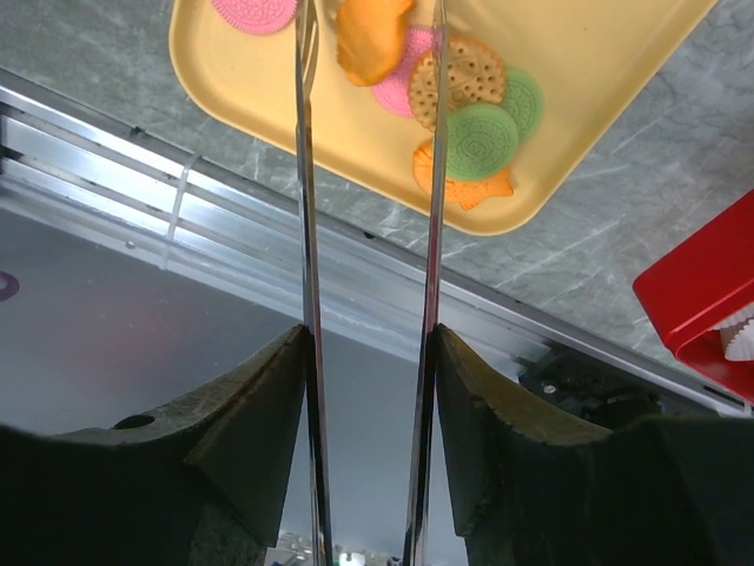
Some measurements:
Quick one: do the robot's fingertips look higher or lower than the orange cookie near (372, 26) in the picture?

Lower.

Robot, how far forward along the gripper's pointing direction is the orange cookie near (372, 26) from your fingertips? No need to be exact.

140 mm.

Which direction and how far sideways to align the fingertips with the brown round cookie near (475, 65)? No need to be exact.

47 mm to the right.

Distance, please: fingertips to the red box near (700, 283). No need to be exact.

244 mm.

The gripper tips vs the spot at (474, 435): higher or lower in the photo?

Higher.

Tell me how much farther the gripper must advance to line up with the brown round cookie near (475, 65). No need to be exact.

139 mm.

